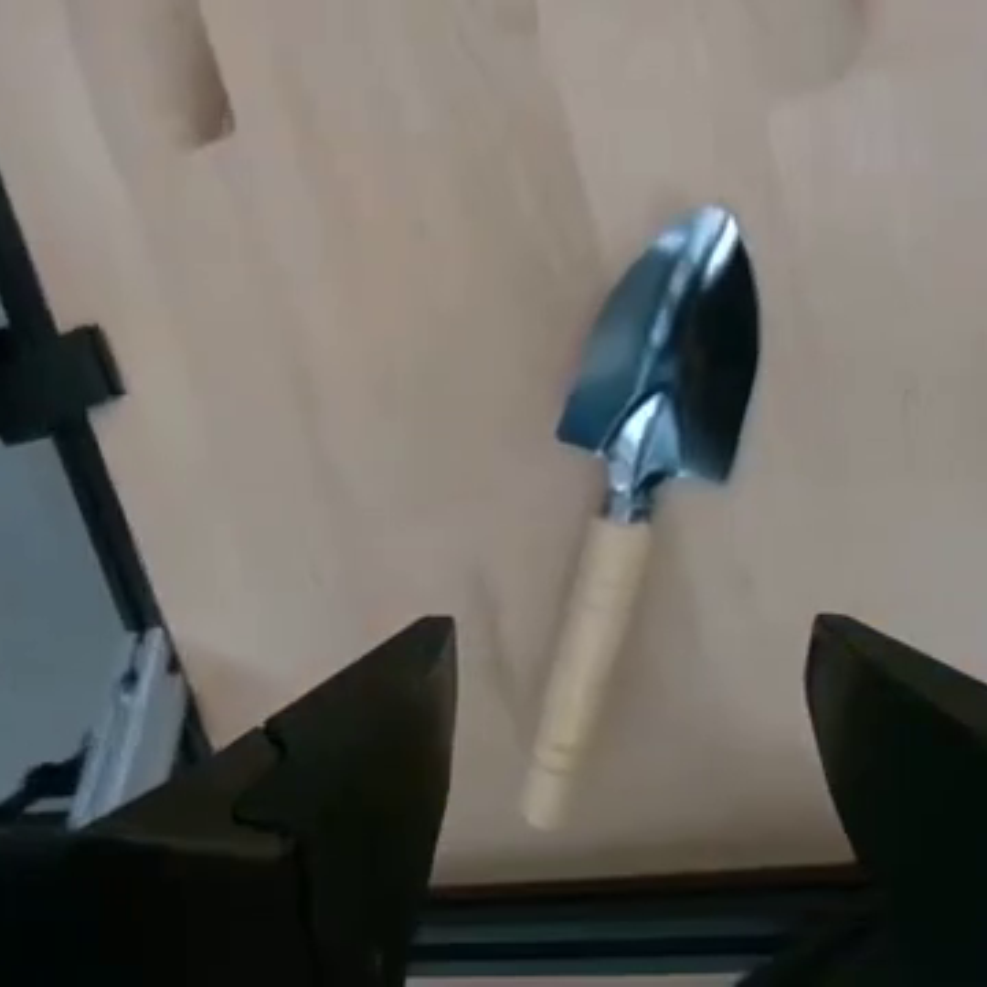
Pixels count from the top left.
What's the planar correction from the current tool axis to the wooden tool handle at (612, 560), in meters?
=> Right 0.009 m, down 0.048 m.
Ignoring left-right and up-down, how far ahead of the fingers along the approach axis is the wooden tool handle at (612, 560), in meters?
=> 0.132 m.
